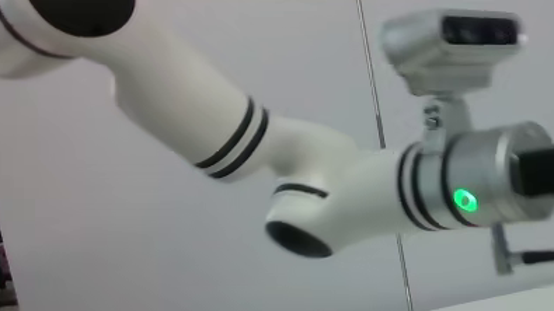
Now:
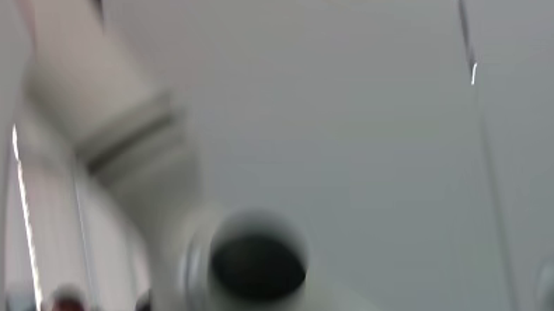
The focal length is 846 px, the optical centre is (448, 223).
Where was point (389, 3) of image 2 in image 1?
out of view
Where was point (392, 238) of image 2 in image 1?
out of view
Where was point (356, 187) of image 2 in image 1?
out of view
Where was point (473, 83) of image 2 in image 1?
out of view
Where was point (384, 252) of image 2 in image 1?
out of view
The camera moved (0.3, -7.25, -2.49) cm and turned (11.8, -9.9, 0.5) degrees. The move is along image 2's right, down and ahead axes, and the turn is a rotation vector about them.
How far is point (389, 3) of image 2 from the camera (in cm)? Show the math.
In image 1: out of view, so can't triangulate
Depth by eye ≈ 92.1 cm
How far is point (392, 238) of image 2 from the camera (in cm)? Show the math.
In image 1: out of view, so can't triangulate
Depth by eye ≈ 90.9 cm
